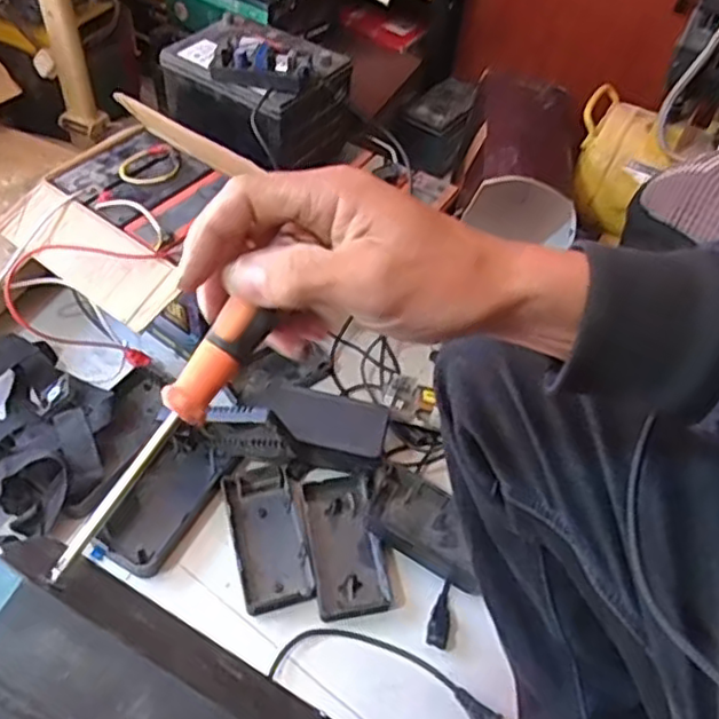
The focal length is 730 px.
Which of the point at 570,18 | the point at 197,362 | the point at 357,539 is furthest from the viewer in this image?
the point at 570,18

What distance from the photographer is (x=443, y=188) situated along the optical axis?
3.632ft

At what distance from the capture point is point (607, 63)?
133.9cm

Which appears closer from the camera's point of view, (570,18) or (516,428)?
(516,428)

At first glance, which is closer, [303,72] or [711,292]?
[711,292]

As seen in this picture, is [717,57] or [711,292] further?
[717,57]

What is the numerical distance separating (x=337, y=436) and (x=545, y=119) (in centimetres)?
56.6

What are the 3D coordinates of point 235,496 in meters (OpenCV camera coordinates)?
(-0.156, 0.166, 0.937)

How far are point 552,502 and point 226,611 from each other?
1.643 ft

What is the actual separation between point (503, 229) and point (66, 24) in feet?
2.745

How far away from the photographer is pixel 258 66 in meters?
0.930

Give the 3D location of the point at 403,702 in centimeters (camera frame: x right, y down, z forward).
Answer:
(4.6, 35.7, 83.2)

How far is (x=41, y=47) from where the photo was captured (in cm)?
117.2

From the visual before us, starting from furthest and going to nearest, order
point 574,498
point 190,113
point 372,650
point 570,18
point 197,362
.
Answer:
point 570,18 > point 190,113 > point 372,650 > point 574,498 > point 197,362

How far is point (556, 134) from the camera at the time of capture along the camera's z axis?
3.544 ft

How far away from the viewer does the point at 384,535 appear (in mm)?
886

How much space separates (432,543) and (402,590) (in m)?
0.069

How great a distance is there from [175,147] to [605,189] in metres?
0.655

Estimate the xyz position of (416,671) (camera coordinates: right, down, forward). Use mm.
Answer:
(60, 332, 846)

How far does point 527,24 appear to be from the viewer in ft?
4.232

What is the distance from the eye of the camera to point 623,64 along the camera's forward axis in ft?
4.377

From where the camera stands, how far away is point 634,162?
1.044 meters

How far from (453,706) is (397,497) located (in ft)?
0.741
